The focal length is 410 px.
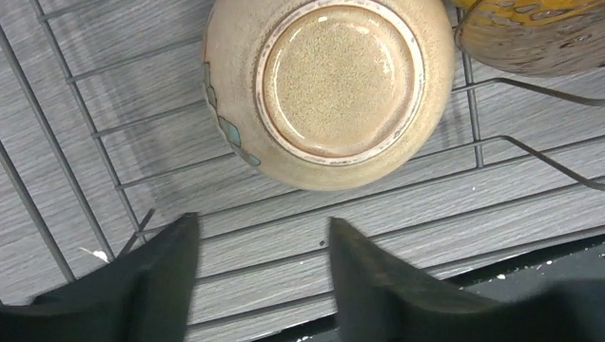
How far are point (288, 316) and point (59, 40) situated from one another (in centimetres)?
22.1

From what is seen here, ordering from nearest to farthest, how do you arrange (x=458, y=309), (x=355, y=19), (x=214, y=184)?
1. (x=458, y=309)
2. (x=355, y=19)
3. (x=214, y=184)

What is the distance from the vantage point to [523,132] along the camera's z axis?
245mm

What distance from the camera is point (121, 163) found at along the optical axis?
0.774 ft

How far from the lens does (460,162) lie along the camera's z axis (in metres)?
0.250

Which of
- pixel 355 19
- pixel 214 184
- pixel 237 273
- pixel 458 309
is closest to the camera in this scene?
pixel 458 309

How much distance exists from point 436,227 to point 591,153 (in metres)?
0.097

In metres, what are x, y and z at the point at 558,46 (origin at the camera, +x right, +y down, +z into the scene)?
(0.093, -0.046, 0.157)

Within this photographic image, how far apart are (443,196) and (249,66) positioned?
0.165m

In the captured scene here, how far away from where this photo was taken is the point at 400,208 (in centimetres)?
25.8

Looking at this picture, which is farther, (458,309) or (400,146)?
(400,146)

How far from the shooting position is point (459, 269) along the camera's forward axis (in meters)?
0.278

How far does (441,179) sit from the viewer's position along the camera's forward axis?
253 millimetres

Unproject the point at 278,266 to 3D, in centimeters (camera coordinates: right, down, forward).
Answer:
(-1.6, 6.2, 26.8)

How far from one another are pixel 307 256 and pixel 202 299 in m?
0.078

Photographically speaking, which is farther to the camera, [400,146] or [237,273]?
[237,273]

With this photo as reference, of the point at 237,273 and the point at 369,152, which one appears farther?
the point at 237,273

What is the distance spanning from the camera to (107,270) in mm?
90

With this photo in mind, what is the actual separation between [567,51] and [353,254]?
0.124 metres

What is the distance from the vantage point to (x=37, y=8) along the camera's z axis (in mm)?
199

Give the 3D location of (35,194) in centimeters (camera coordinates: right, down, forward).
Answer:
(-16.4, 1.4, 23.9)

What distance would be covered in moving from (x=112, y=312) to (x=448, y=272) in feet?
0.832

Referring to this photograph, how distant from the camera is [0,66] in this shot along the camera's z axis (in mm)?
211
